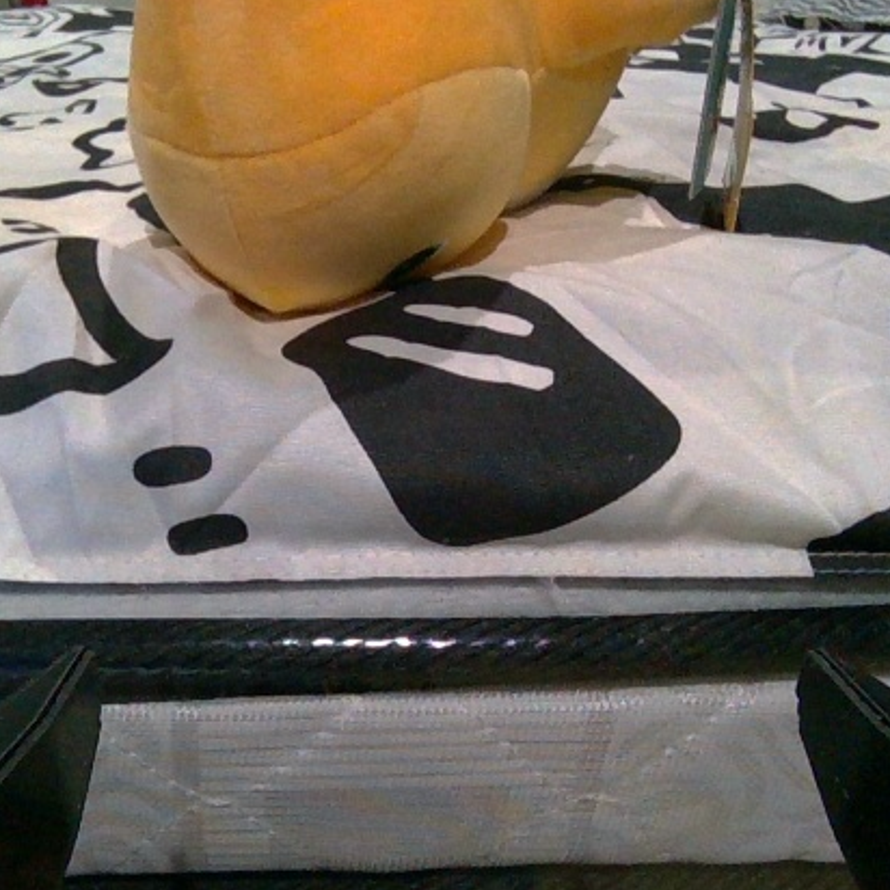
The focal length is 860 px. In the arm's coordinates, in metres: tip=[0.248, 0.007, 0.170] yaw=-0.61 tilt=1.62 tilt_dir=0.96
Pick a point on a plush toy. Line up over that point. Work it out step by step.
Plush toy: at (344, 117)
Going straight down, the gripper lands at: (443, 721)
Gap right in the image ≈ -0.014 m
Gap up in the image ≈ 0.120 m
Image right, in the arm's axes = (cos(yaw), sin(yaw)) = (cos(-0.61), sin(-0.61)) = (0.820, -0.573)
Image up, in the arm's axes = (-sin(yaw), cos(yaw)) = (0.573, 0.820)
Move = gap right · image right + gap up · image up = -0.014 · (0.820, -0.573) + 0.120 · (0.573, 0.820) = (0.057, 0.106) m
Target = tip + move = (0.248, 0.007) + (0.057, 0.106) = (0.305, 0.113) m
Distance to move = √(0.057² + 0.106²) = 0.120 m
Lined up before the move (within 0.02 m)? 0.120 ≥ 0.02, so no
